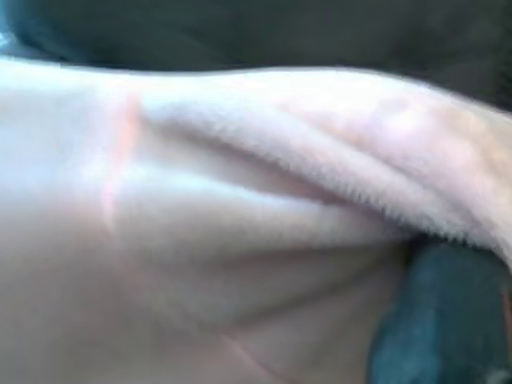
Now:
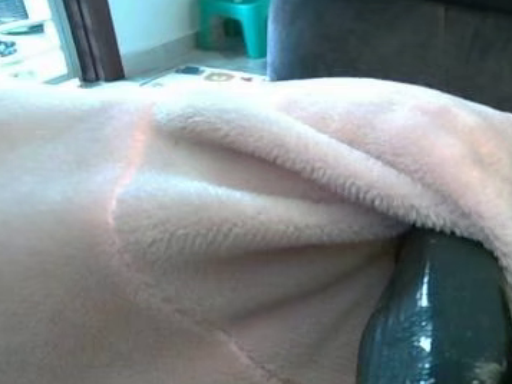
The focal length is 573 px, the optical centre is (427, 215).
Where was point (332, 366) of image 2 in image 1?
moved
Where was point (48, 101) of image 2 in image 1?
moved
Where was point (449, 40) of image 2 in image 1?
out of view
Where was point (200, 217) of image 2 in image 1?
moved
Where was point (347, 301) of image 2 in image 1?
moved
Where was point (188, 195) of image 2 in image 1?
moved
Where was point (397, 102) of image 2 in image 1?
moved
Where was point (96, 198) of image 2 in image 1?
moved
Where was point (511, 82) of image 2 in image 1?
out of view
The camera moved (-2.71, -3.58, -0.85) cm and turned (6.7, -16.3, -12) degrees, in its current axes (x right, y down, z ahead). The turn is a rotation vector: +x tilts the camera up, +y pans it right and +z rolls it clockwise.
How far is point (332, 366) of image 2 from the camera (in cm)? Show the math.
Match in image 1: it moved, so can't triangulate
Depth by eye ≈ 8.4 cm
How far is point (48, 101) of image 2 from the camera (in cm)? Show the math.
Match in image 1: it moved, so can't triangulate
Depth by eye ≈ 10.3 cm
